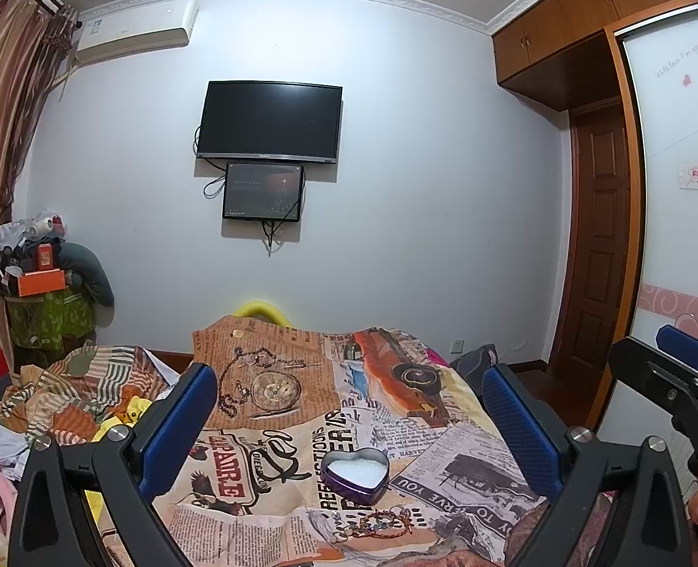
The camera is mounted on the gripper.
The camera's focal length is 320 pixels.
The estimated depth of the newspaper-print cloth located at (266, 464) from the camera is 1.4 ft.
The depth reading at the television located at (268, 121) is 4.7 ft.
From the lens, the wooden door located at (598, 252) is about 5.3 ft away.
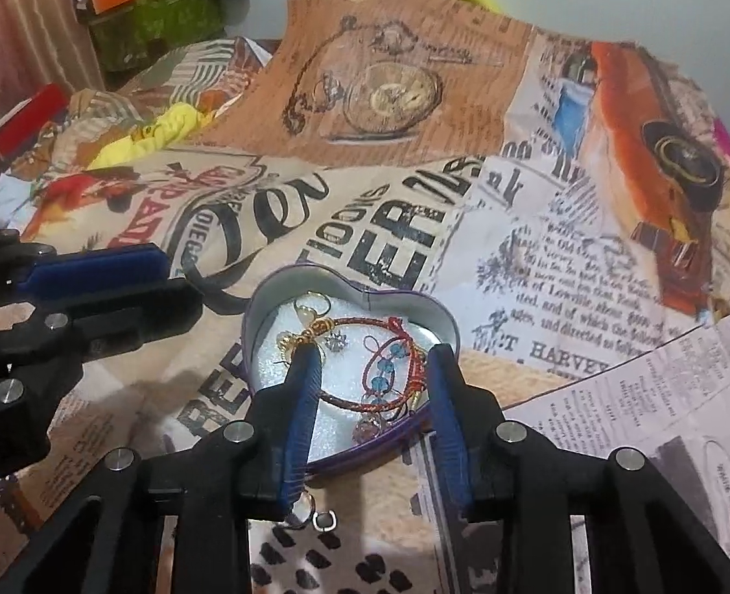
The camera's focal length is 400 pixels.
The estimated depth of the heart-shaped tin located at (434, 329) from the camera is 0.6 ft.
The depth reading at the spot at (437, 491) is 0.5 ft.
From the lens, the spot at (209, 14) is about 4.2 ft away.
